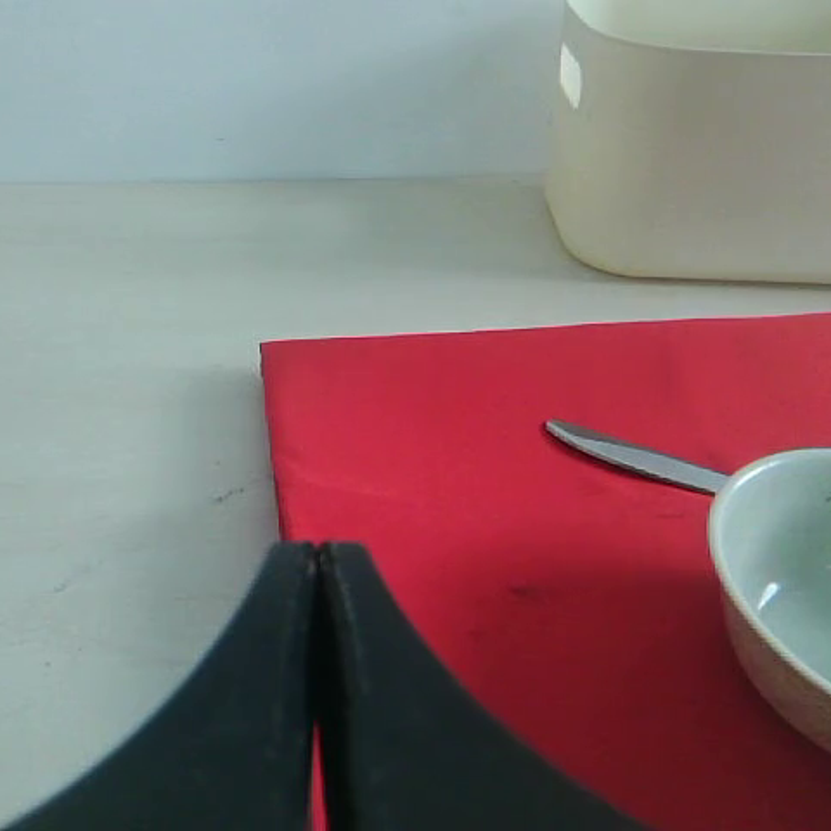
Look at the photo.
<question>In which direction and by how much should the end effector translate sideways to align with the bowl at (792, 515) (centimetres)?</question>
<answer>Right 16.7 centimeters</answer>
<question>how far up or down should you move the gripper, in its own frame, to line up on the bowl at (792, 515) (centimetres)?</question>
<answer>Down 8.0 centimeters</answer>
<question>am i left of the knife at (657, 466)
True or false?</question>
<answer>True</answer>
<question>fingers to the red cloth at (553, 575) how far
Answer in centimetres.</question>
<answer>About 22.3 centimeters</answer>
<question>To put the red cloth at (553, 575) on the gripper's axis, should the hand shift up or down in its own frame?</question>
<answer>Down</answer>
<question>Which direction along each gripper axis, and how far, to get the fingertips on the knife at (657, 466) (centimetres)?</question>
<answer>Right 14.3 centimeters, then down 9.0 centimeters, then forward 22.4 centimeters</answer>
